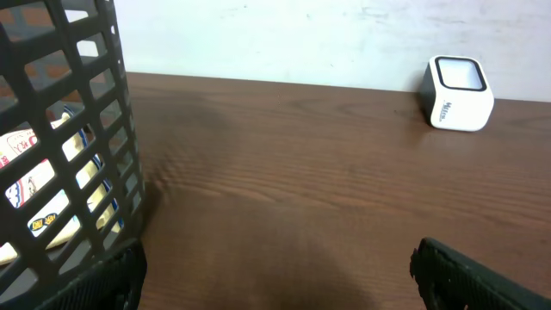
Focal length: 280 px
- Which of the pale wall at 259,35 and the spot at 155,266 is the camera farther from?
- the pale wall at 259,35
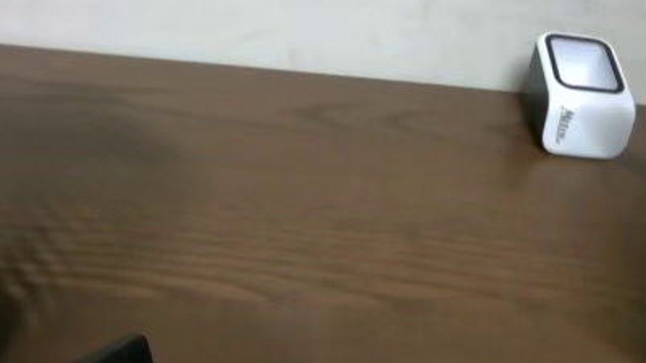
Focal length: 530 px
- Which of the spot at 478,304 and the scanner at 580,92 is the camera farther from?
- the scanner at 580,92
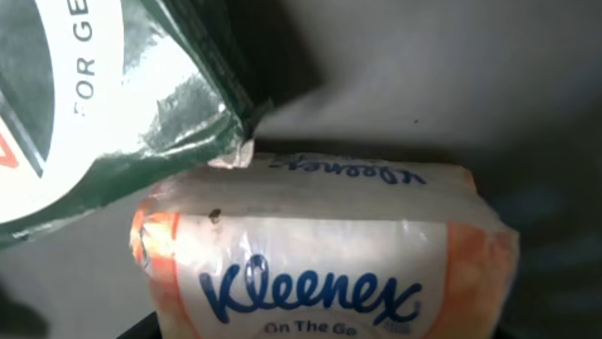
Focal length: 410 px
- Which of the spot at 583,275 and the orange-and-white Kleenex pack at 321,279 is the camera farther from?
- the spot at 583,275
